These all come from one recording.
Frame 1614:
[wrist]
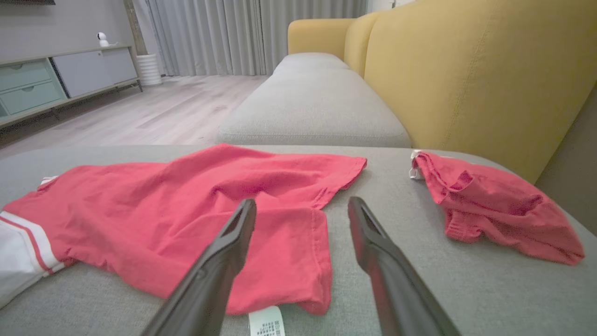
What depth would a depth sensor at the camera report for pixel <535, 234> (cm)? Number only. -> 21.6
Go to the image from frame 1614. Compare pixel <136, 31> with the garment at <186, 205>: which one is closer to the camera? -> garment at <186, 205>
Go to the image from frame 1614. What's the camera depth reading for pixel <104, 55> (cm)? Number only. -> 213.5
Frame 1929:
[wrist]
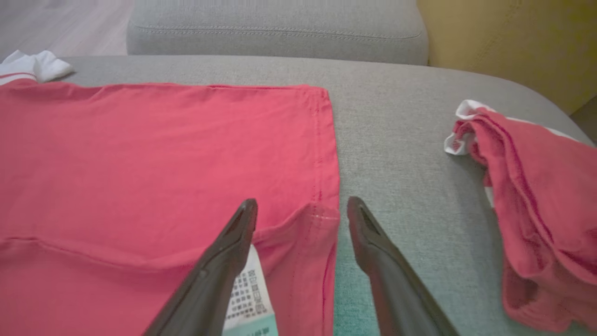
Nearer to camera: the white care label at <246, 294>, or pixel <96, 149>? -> white care label at <246, 294>
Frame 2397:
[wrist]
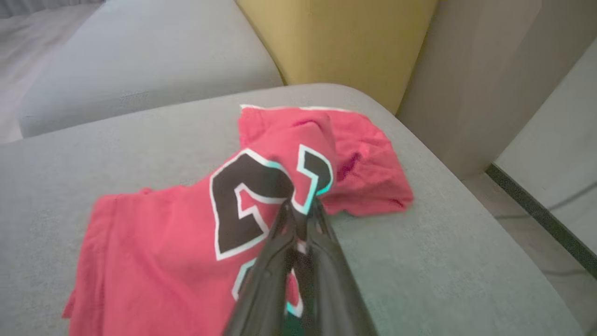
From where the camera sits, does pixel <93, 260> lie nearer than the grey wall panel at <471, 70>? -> Yes
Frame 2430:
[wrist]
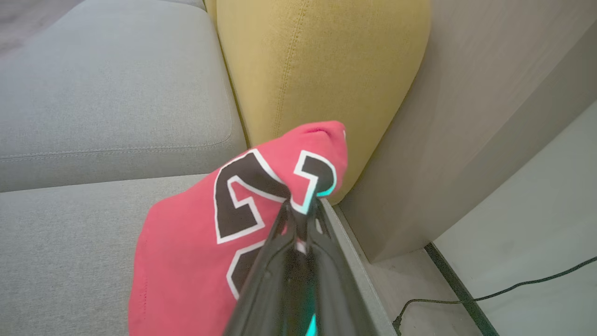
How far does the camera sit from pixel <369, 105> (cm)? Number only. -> 46.4
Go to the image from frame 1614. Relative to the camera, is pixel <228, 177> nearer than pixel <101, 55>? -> Yes
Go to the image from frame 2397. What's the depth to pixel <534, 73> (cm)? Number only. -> 41.3
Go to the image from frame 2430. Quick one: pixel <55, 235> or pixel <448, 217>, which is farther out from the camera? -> pixel <448, 217>
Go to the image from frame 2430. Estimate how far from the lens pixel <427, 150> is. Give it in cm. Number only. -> 48.4
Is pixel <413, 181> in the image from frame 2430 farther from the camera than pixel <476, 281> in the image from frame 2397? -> Yes
